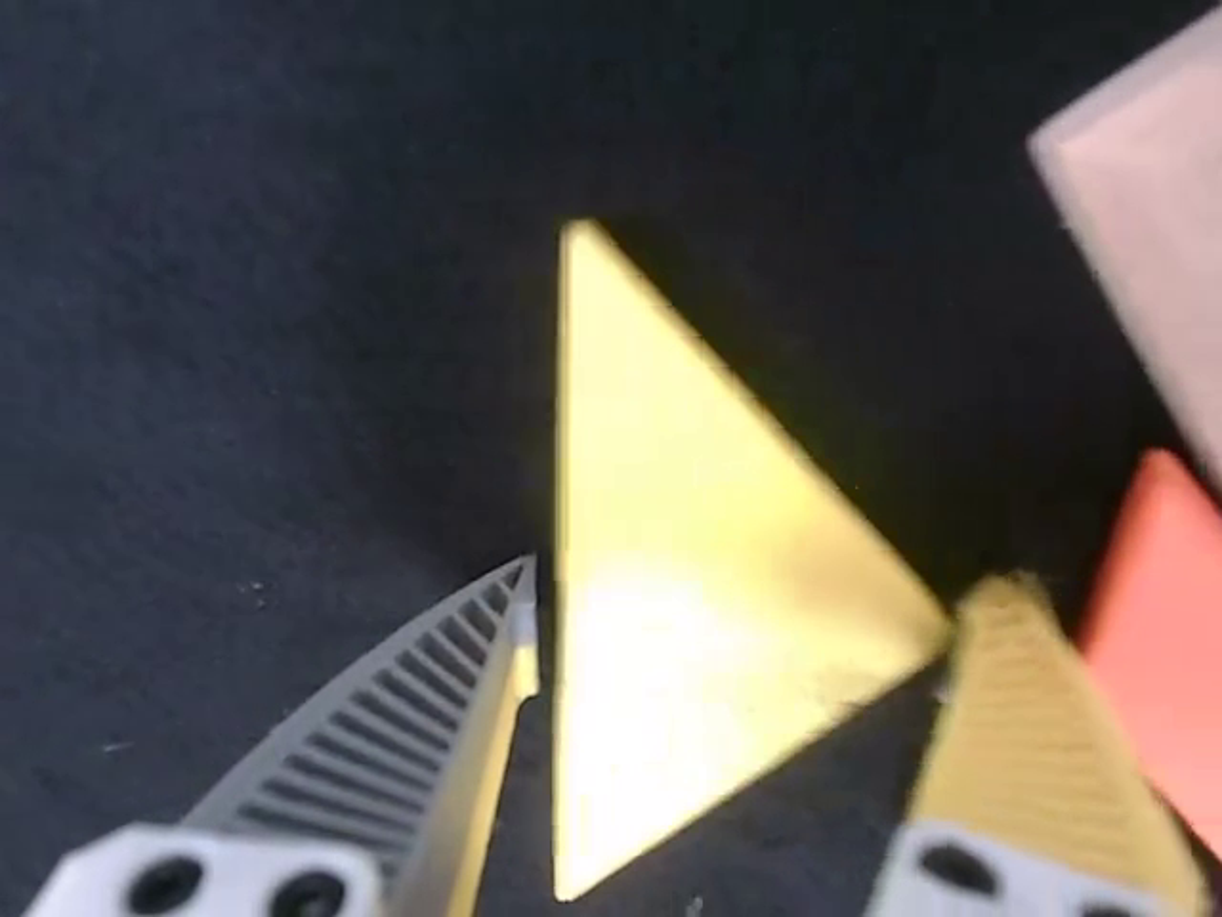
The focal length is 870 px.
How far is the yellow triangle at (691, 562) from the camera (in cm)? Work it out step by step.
Real size ≈ 4.2 cm
Edges: (559, 561), (902, 565)
Size in pixels = √((902 - 559)² + (565 - 561)²) = 343 px
Depth = focal length × real size / size in pixels = 870 × 4.2 / 343 = 10.7 cm
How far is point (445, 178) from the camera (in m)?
0.090
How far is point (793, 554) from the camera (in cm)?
10.6
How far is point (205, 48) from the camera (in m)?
0.086
